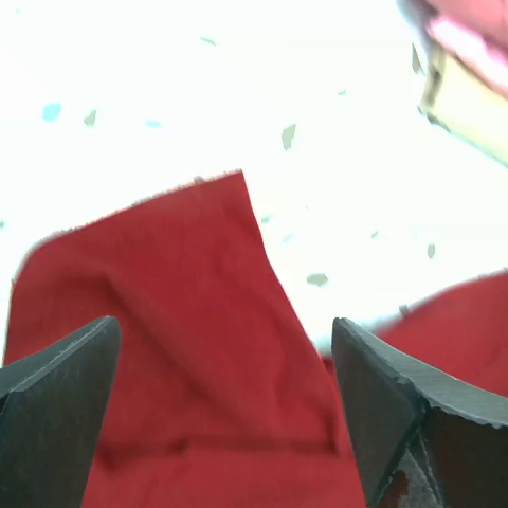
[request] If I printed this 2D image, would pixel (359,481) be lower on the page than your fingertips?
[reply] yes
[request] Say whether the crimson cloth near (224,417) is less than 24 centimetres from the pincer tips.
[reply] yes
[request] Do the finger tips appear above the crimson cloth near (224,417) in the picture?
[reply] yes
